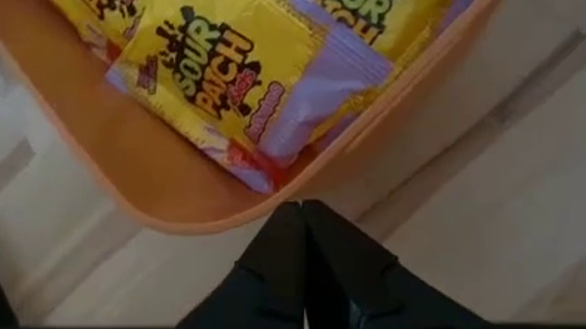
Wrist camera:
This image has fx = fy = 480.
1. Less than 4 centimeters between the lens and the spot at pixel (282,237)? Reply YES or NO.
NO
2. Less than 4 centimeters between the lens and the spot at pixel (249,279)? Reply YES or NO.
NO
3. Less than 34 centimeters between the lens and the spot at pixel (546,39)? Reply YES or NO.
YES
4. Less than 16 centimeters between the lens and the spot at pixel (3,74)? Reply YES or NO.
NO
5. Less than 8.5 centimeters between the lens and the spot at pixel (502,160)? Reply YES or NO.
NO
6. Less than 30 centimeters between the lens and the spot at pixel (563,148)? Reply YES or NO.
YES
